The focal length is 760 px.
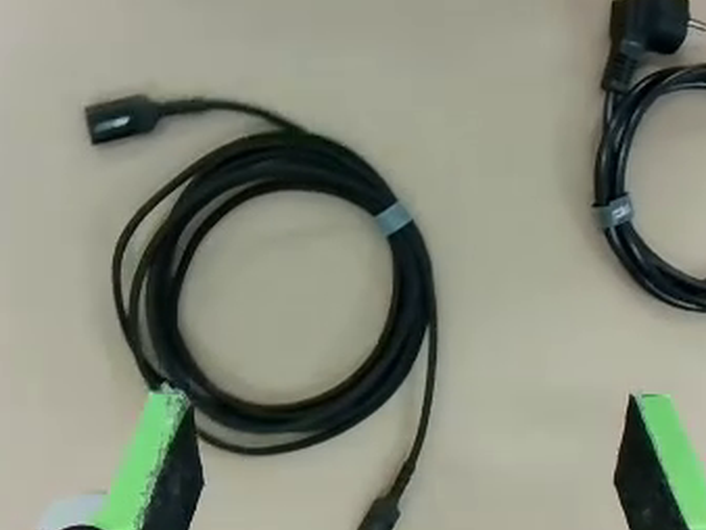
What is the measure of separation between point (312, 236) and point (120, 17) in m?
0.14

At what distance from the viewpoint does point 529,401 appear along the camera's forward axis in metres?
0.38

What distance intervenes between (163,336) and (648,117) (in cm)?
27.6

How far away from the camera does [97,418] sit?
1.119 feet

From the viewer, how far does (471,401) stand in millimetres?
372

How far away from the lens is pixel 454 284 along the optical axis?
0.37 m

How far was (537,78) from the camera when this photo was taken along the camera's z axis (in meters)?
0.38

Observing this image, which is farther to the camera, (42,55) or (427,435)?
(427,435)

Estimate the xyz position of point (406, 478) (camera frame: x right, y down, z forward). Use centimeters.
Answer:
(2.5, 10.4, 35.8)

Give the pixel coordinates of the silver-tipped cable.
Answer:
[276, 314]

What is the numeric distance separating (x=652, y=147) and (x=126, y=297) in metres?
0.28

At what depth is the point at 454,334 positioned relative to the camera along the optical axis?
37.1cm

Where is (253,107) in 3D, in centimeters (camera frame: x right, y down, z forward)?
(-4.7, -7.3, 34.8)

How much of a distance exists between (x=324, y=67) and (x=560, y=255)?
0.498 feet

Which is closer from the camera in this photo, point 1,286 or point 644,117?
point 1,286

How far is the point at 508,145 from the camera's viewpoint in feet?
1.23

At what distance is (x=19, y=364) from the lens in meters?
0.33
